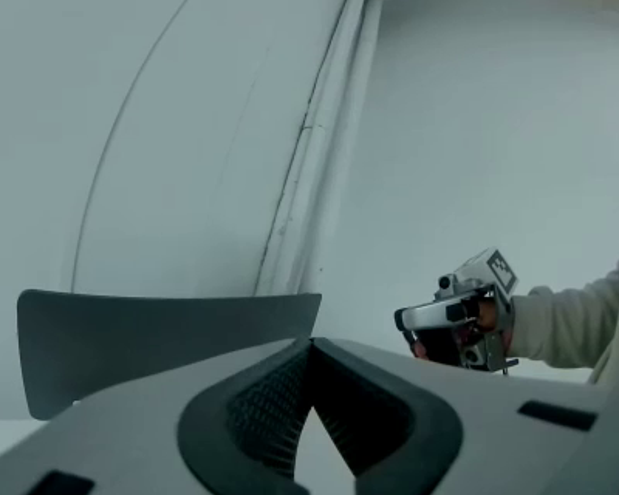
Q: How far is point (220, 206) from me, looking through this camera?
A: Approx. 579 millimeters.
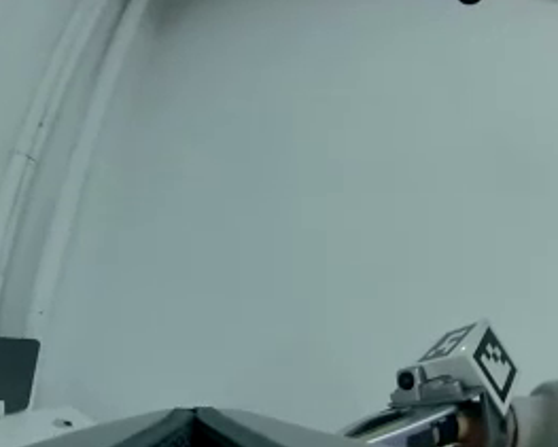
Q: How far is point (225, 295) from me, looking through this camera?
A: Approx. 1000 millimeters.
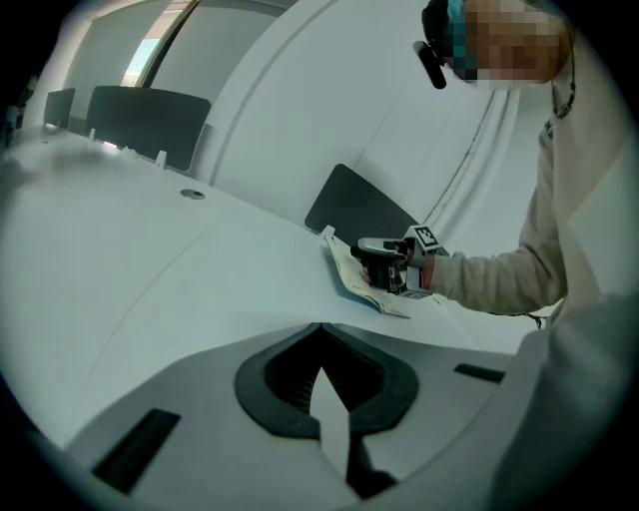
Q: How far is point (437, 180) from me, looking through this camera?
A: Approx. 625 millimeters.
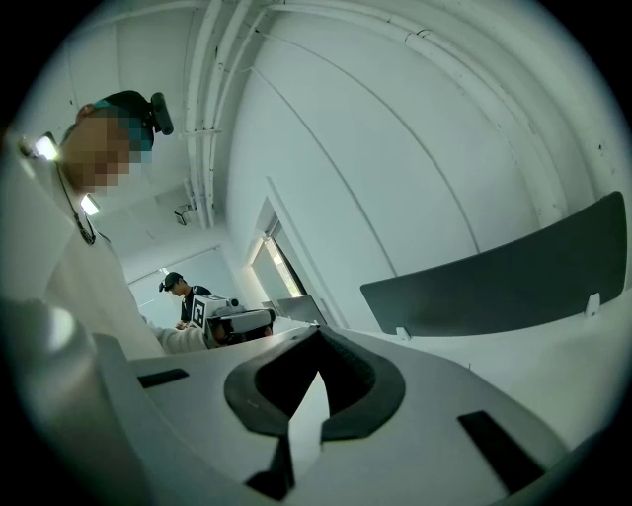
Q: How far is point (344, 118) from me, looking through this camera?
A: Approx. 459 millimeters.
